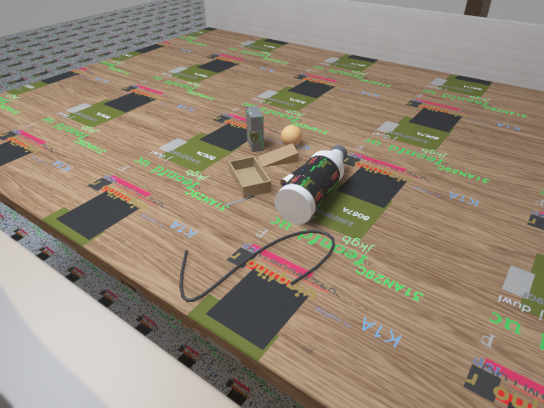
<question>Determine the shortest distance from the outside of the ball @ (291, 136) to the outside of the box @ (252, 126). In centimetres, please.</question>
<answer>4 centimeters.</answer>
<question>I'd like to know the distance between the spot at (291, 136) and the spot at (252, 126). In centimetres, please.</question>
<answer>8 centimeters.</answer>
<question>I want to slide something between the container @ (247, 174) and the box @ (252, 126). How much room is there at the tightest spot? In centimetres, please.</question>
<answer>5 centimeters.</answer>
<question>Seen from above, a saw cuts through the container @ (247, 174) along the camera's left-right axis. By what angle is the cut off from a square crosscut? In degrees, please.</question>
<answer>20°.</answer>
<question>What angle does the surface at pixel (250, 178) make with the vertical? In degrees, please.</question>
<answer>90°.</answer>
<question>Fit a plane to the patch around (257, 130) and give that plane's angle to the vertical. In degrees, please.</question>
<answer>0°.</answer>
